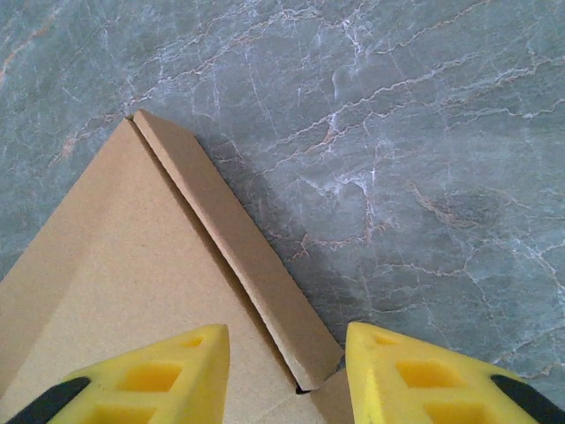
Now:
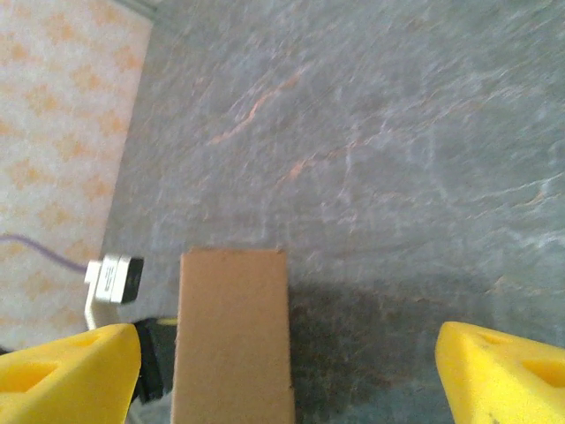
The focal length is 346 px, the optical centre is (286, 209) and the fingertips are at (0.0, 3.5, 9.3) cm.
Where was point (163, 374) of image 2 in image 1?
out of view
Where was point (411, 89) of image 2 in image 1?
[186, 23]
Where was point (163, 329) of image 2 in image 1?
out of view
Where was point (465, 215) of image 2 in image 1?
[261, 169]
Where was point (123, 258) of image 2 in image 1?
out of view
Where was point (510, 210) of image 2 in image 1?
[305, 155]
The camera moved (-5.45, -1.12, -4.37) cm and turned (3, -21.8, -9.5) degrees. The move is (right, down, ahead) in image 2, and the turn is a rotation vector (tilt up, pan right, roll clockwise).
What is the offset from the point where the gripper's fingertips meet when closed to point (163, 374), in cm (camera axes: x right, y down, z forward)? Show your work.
In image 1: out of view, so can't triangulate
Depth ~ 28.4 cm
Right of the camera ~ -10.1 cm
Down from the camera ~ 13.7 cm
From the fingertips = (right, down, depth) - fingertips = (-10.1, 13.7, 28.4) - (0.0, 3.5, 9.3) = (-10.1, 10.2, 19.1) cm
Would closing now pinch that exact spot? no
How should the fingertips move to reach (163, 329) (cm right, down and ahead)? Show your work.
In image 1: out of view, so can't triangulate
Depth ~ 28.9 cm
Right of the camera = (x - centre x) * depth / focal length = (163 - 286) * 28.9 / 346 = -10.3 cm
Down from the camera = (y - centre y) * depth / focal length = (329 - 209) * 28.9 / 346 = 10.0 cm
From the fingertips = (right, down, depth) - fingertips = (-10.3, 10.0, 28.9) - (0.0, 3.5, 9.3) = (-10.3, 6.5, 19.6) cm
Would closing now pinch that exact spot? no
